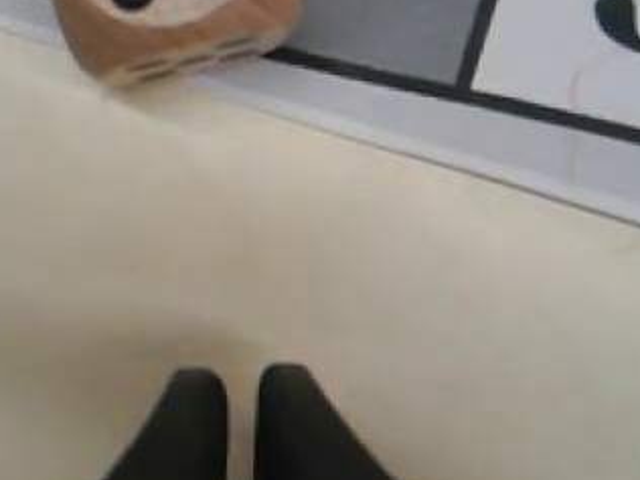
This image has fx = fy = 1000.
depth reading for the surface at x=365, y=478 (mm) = 90
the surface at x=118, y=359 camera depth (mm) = 140
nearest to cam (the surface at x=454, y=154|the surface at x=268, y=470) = surface at x=268, y=470
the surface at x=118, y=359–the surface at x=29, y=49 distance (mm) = 46
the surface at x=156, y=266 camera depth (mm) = 140
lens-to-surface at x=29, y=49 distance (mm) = 140
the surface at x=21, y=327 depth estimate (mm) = 139
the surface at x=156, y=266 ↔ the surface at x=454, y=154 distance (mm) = 45
